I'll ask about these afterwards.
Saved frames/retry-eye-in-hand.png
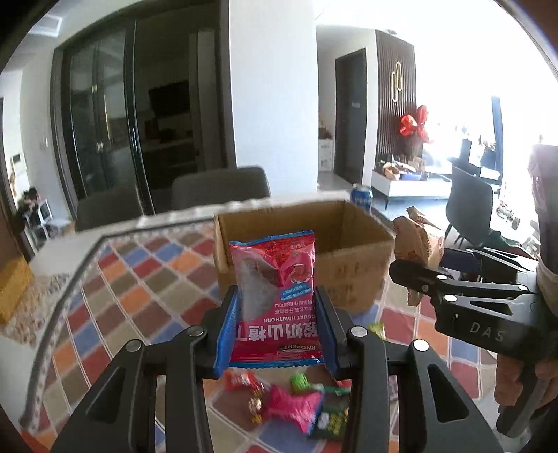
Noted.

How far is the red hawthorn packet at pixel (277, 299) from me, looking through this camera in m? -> about 0.11 metres
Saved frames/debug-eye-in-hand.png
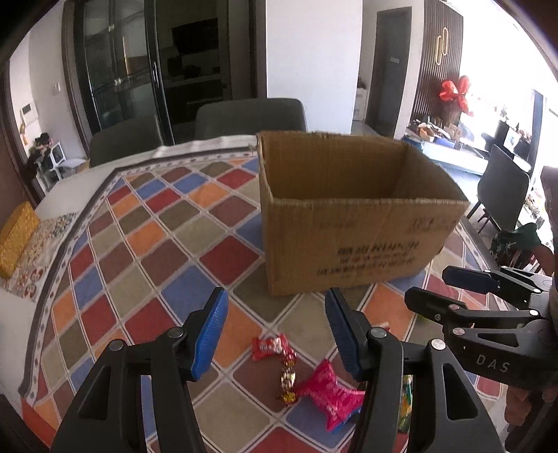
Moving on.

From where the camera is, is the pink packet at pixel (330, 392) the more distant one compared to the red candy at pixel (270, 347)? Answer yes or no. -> no
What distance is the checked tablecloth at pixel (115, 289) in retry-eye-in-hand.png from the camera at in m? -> about 0.39 metres
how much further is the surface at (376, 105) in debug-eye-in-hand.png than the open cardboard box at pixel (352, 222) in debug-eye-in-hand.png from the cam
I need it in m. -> about 2.50 metres
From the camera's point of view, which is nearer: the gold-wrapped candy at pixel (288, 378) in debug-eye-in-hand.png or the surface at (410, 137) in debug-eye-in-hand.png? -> the gold-wrapped candy at pixel (288, 378) in debug-eye-in-hand.png
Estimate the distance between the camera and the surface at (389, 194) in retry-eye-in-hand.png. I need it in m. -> about 2.20 metres
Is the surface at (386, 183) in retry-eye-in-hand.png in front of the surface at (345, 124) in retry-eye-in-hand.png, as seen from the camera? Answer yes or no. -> yes
